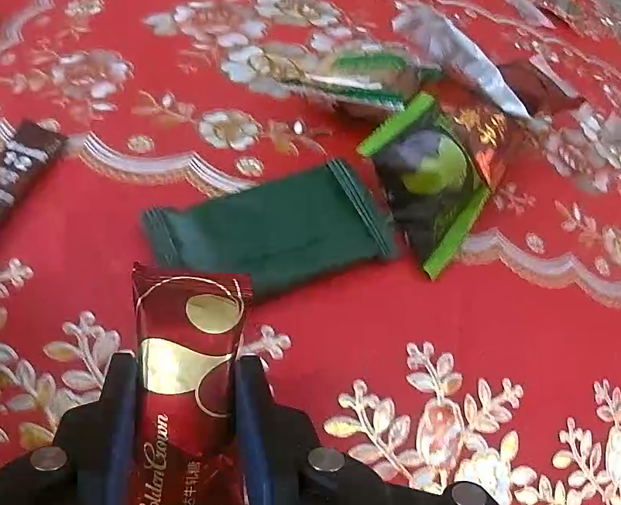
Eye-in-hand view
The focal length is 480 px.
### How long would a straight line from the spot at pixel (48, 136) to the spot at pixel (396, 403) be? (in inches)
7.4

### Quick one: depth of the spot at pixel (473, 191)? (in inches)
8.2

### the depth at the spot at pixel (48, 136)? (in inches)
7.5

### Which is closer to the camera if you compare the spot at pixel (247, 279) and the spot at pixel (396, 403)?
spot at pixel (247, 279)

